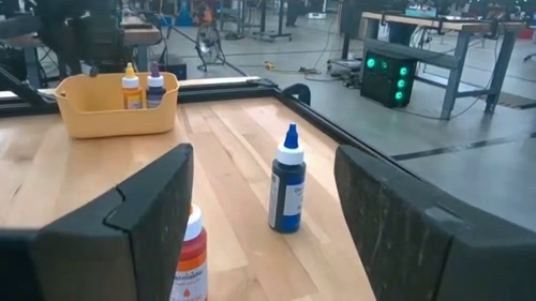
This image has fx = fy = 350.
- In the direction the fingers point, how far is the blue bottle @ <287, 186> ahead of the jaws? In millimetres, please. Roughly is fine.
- 209 millimeters
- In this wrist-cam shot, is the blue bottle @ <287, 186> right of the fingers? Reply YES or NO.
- YES
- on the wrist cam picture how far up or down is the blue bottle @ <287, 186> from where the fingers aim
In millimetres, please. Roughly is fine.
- 148 millimeters down
